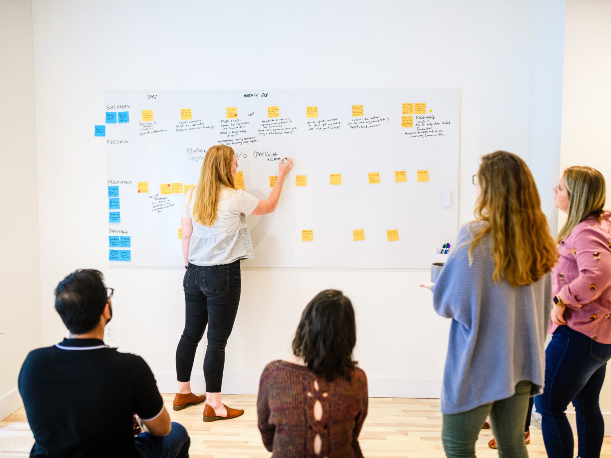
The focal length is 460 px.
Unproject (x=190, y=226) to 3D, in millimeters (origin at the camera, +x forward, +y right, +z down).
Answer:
(2900, -718, -17)

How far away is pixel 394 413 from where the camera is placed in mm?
2876

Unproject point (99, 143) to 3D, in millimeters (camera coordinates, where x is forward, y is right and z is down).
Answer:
(3166, -1397, -582)

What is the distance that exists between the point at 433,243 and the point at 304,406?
1998 mm

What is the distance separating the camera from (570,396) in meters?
1.85

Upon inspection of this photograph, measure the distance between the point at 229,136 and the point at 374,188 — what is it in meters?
1.03

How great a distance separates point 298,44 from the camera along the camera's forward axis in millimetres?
3048

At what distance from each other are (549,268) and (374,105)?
1.82m

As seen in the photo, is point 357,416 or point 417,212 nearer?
point 357,416

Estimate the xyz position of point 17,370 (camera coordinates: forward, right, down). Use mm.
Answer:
(3018, -1854, 912)

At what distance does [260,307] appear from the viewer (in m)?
3.17

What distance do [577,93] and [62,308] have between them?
2.75 m

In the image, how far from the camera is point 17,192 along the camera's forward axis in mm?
3026

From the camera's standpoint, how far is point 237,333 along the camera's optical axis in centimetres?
318

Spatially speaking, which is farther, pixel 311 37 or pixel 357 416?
pixel 311 37

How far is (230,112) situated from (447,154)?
57.8 inches

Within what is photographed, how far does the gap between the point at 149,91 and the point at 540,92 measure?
100 inches

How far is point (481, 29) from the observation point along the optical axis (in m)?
2.98

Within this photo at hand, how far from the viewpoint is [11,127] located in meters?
2.98

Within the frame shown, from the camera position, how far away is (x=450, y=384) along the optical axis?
5.07 ft

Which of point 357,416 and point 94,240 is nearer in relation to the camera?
point 357,416
